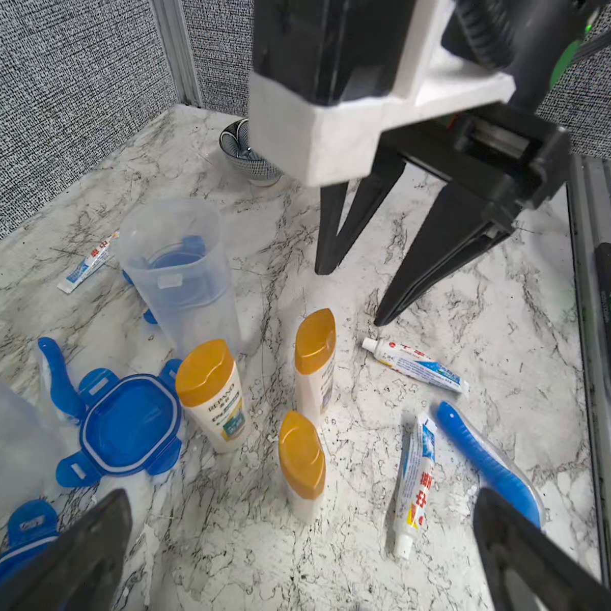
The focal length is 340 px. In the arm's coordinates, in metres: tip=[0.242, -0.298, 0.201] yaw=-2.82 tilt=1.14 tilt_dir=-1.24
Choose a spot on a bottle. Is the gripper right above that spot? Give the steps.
Bottle: at (302, 466)
Spot straight below the gripper: (298, 564)
Offset right in the image ≈ 0.003 m
Offset up in the image ≈ 0.032 m
Image right, in the arm's axes = (cos(yaw), sin(yaw)) = (cos(-2.82), sin(-2.82)) = (-0.949, -0.316)
Image up, in the arm's axes = (-sin(yaw), cos(yaw)) = (0.316, -0.949)
Move = offset right × image right + offset up × image up = 0.003 × (-0.949, -0.316) + 0.032 × (0.316, -0.949) = (0.007, -0.031) m
Target = tip + move = (0.242, -0.298) + (0.007, -0.031) = (0.249, -0.329) m
Distance to move = √(0.007² + (-0.031)²) = 0.032 m
Lined up (within 0.02 m)? 0.032 ≥ 0.02, so no
